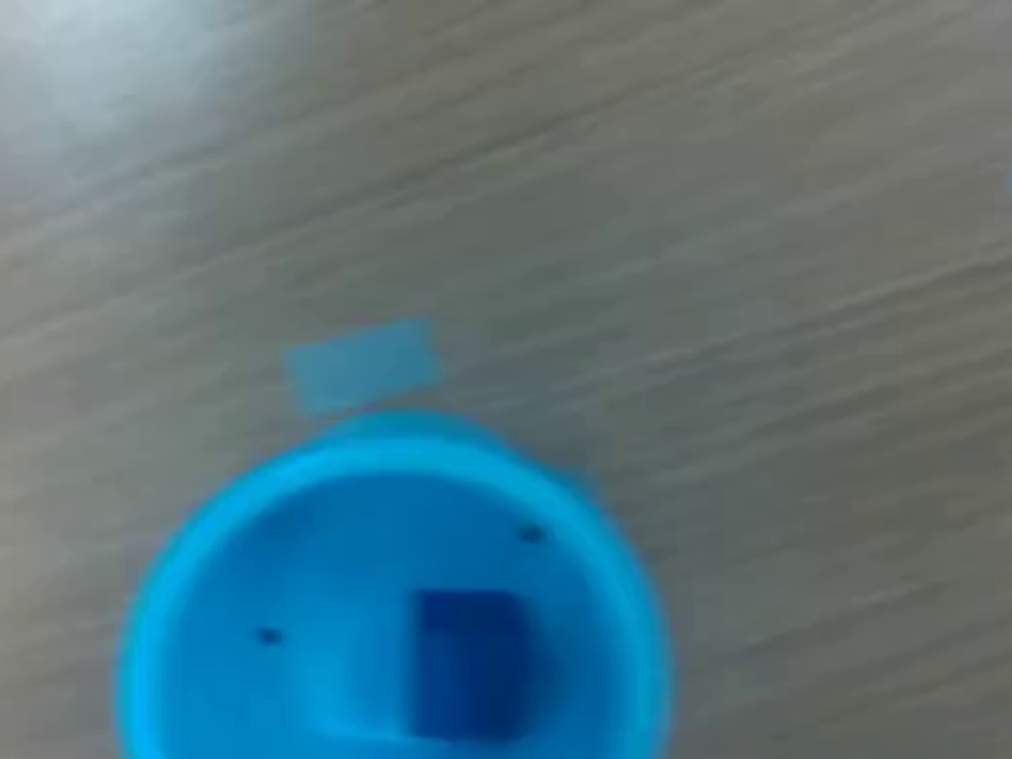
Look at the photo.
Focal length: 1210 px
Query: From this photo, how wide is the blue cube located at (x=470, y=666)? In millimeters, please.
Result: 27 mm wide.
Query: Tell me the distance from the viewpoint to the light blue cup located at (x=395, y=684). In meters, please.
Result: It's roughly 0.293 m from the lens.
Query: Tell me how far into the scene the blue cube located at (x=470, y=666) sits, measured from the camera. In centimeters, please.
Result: Maybe 26.8 cm.
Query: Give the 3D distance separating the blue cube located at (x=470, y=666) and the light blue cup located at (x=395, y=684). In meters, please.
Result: Roughly 0.032 m in a straight line.
